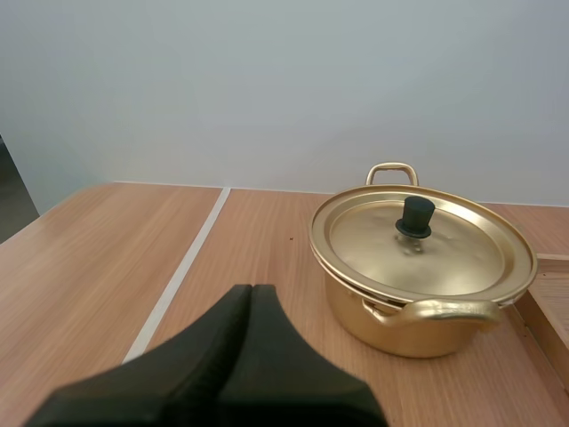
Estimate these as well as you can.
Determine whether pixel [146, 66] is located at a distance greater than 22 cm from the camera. yes
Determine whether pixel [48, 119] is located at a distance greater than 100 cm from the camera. no
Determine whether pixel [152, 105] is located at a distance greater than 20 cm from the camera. yes
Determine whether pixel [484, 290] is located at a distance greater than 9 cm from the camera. yes
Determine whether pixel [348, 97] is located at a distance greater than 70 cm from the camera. no
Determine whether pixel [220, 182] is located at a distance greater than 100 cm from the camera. no
